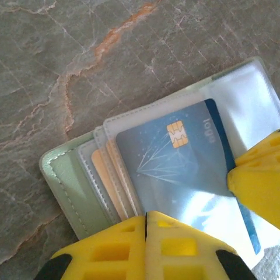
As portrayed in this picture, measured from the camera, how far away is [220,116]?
12.5cm

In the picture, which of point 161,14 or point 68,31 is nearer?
point 68,31

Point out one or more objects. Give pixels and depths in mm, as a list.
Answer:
- blue card (179, 169): 103 mm

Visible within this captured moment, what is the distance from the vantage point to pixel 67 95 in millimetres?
102

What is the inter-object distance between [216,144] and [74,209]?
0.071m

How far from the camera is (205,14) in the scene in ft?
0.501

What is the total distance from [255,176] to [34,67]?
107mm

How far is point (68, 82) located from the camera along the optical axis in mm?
103

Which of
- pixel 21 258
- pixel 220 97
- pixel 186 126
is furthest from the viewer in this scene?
pixel 220 97

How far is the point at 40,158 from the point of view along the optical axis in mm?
93

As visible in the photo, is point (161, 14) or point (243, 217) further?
point (161, 14)

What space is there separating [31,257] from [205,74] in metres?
0.130

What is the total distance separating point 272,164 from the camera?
0.097 meters

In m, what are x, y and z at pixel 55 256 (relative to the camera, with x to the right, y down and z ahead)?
(-0.023, 0.032, 0.063)

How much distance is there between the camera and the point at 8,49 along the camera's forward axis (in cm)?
9.5

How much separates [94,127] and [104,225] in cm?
4.2

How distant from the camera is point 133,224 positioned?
81 mm

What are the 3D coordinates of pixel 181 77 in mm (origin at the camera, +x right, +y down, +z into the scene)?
(24, -37, 133)
